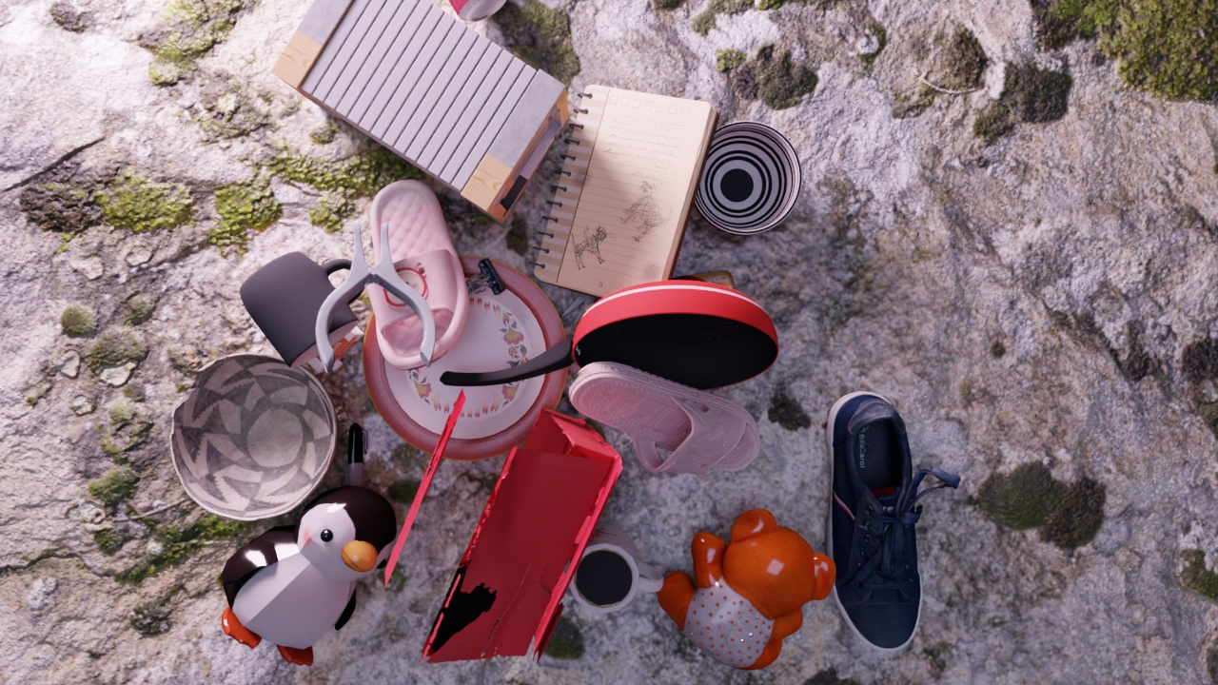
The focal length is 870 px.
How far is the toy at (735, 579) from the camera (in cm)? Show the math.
Opposite edges: (788, 528), (697, 647)
True span across the line of sight ≈ 16.7 cm
Span in pixels = sqrt((788 - 697)^2 + (647 - 528)^2) = 150 px
Depth = focal length * true span / span in pixels = 870 * 16.7 / 150 = 96.9 cm
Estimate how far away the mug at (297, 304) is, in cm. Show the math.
Opposite edges: (247, 312), (350, 262)
True span across the line of sight ≈ 12.0 cm
Span in pixels = sqrt((350 - 247)^2 + (312 - 262)^2) = 114 px
Depth = focal length * true span / span in pixels = 870 * 12.0 / 114 = 91.6 cm
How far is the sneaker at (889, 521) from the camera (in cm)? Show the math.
Opposite edges: (882, 397), (882, 650)
True span across the line of sight ≈ 27.5 cm
Span in pixels = 650 - 397 = 253 px
Depth = focal length * true span / span in pixels = 870 * 27.5 / 253 = 94.6 cm
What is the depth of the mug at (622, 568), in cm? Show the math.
Opposite edges: (599, 525), (657, 591)
True span across the line of sight ≈ 9.8 cm
Span in pixels = sqrt((657 - 599)^2 + (591 - 525)^2) = 88 px
Depth = focal length * true span / span in pixels = 870 * 9.8 / 88 = 96.9 cm
